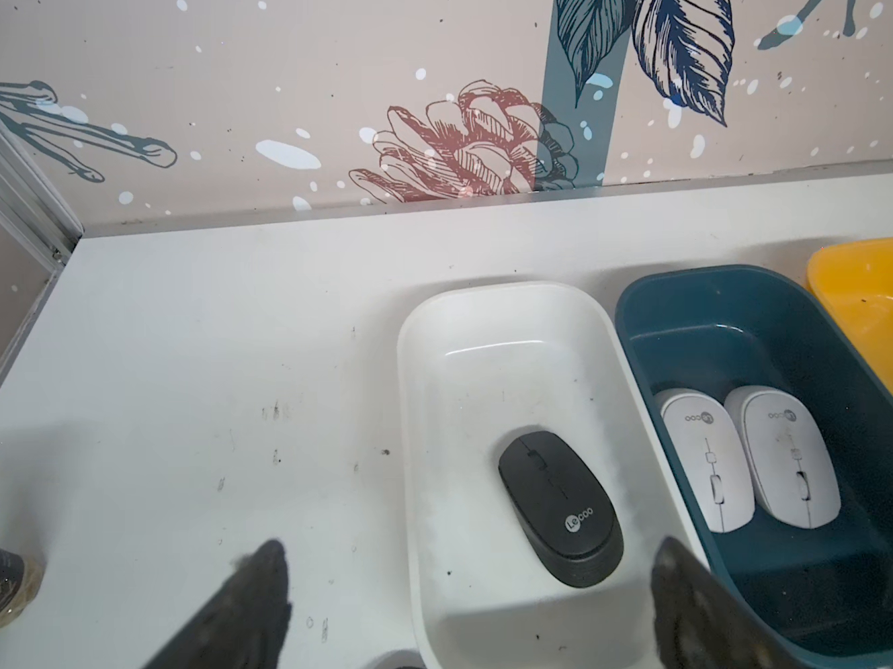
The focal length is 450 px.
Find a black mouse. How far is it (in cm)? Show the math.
Location: (565, 510)
Endpoints: (523, 528), (601, 486)
Size in the image = sqrt((601 - 523)**2 + (528 - 486)**2) = 89 px
Real size ~ 5.9 cm
Depth = focal length * real size / size in the image = 450 * 5.9 / 89 = 29.8 cm
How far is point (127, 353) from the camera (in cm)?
40.2
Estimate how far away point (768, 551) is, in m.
0.307
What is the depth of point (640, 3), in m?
0.434
